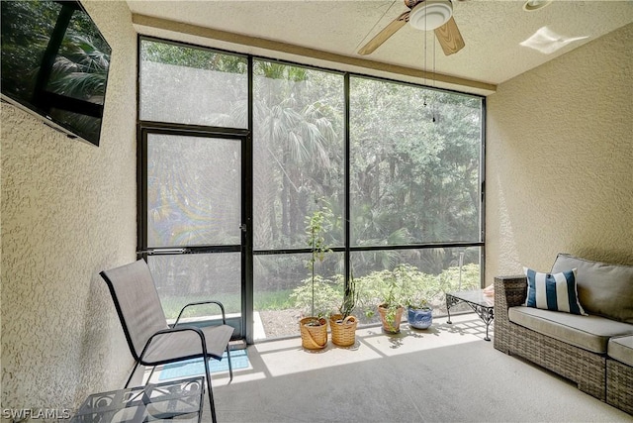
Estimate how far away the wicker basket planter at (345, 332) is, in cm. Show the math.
Edge pixels: (340, 314), (340, 347)
True size ~ 33.2 cm
Size in the image = 347 - 314 = 33 px
Focal length ~ 300 px
Depth = focal length * true size / size in the image = 300 * 33.2 / 33 = 301.8 cm
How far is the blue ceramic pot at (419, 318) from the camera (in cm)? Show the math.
Edge pixels: (407, 318), (432, 318)
True size ~ 28.8 cm
Size in the image = 432 - 407 = 25 px
Depth = focal length * true size / size in the image = 300 * 28.8 / 25 = 345.6 cm
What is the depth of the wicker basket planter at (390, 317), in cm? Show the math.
Edge pixels: (387, 304), (387, 333)
True size ~ 30.8 cm
Size in the image = 333 - 304 = 29 px
Depth = focal length * true size / size in the image = 300 * 30.8 / 29 = 318.6 cm
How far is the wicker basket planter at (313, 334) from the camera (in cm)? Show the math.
Edge pixels: (313, 316), (313, 351)
True size ~ 33.6 cm
Size in the image = 351 - 316 = 35 px
Depth = focal length * true size / size in the image = 300 * 33.6 / 35 = 288.0 cm
